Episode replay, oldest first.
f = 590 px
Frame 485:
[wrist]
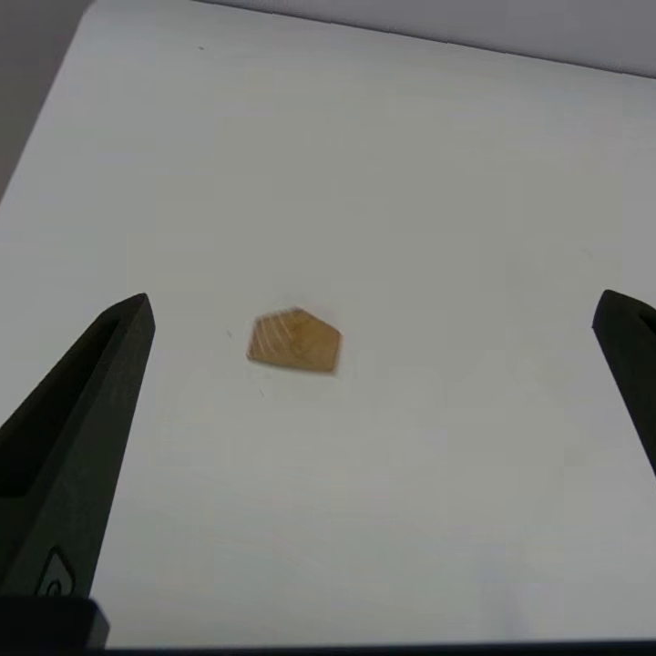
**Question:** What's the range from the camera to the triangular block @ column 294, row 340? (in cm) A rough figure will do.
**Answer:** ~30 centimetres

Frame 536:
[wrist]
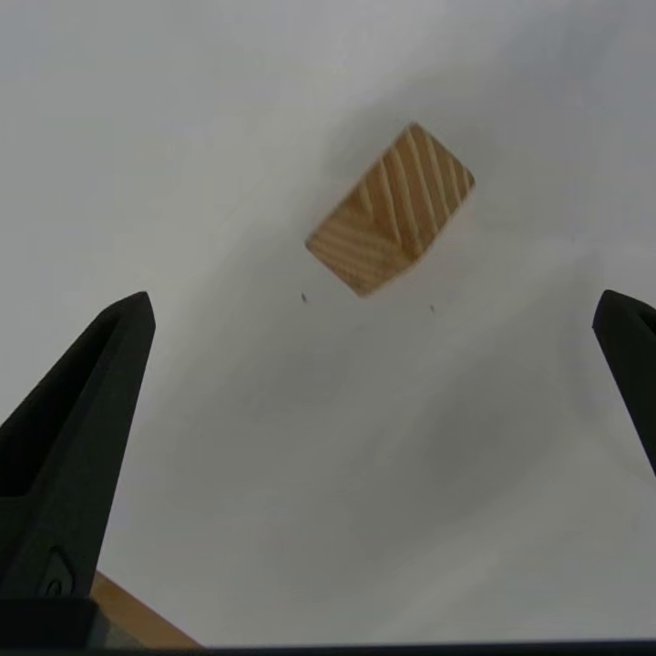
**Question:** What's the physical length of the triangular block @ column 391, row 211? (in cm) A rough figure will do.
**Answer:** ~5 centimetres

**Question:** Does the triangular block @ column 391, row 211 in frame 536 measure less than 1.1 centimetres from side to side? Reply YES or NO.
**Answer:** NO

